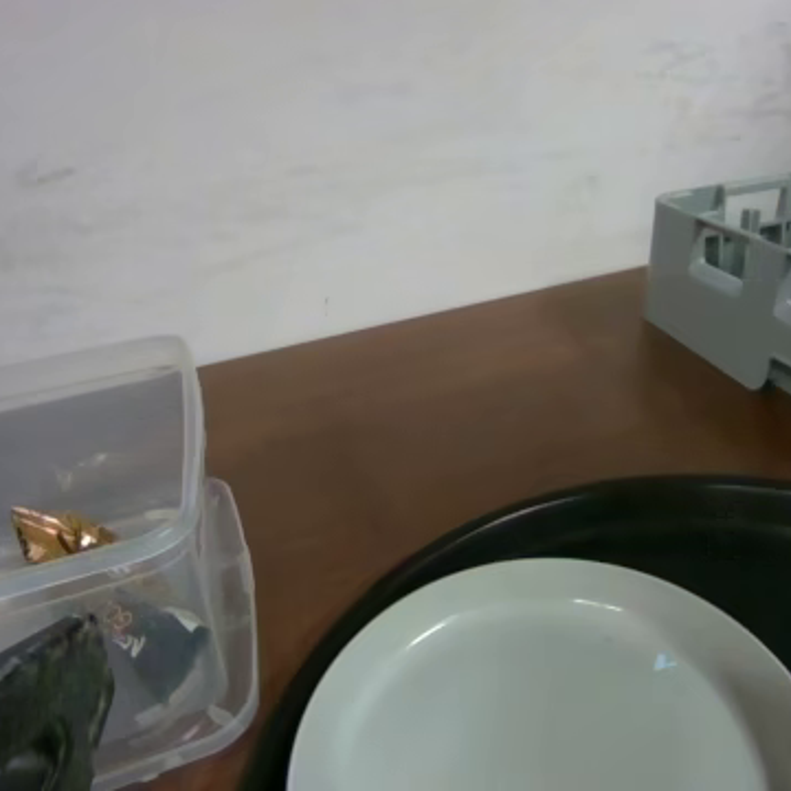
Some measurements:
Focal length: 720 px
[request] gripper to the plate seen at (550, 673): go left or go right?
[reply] Easy: right.
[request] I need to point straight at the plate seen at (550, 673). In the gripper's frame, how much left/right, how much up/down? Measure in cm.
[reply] The gripper should go 3.8 cm right and 16.4 cm down.
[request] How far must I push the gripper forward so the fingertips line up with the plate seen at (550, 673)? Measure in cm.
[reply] I'd say 14.7 cm.
